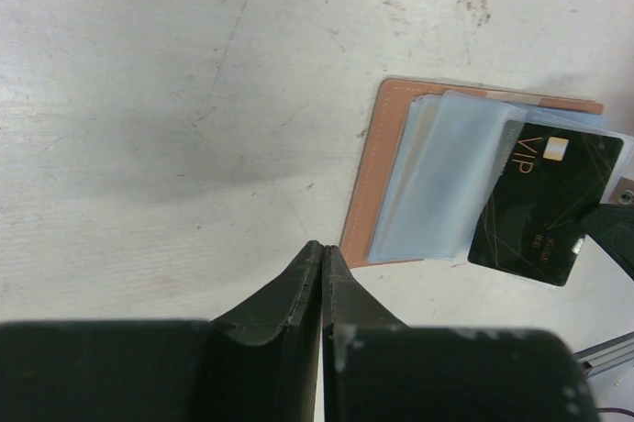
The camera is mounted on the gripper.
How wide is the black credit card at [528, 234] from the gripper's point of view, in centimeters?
around 4.3 centimeters
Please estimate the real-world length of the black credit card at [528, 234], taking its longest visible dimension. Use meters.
around 0.083 meters
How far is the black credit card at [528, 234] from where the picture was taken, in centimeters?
around 21.5 centimeters
